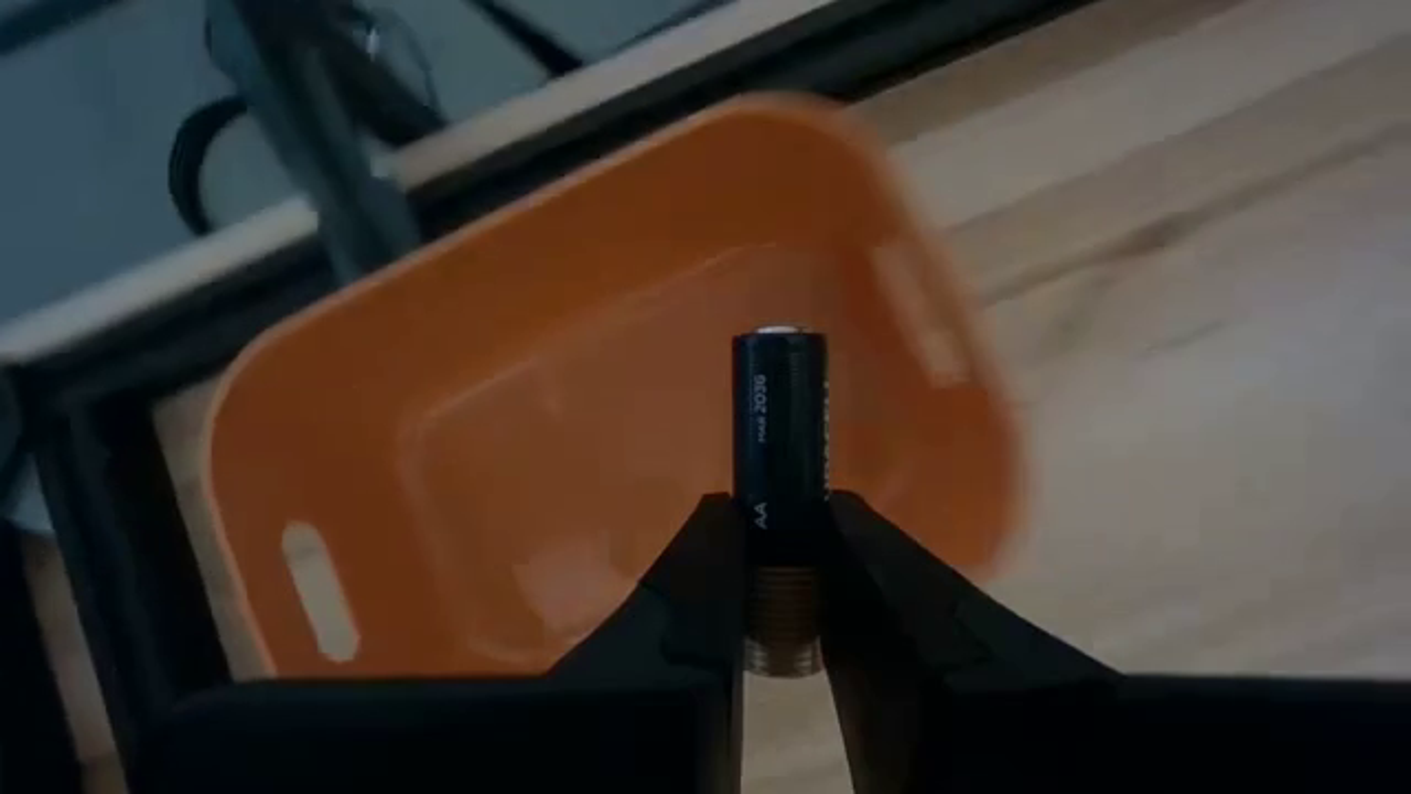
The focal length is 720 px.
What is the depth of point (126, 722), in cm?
18.7
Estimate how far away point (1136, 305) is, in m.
0.184
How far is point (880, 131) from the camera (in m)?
0.194
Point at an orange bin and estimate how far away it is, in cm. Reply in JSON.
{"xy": [468, 462], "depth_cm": 20.1}
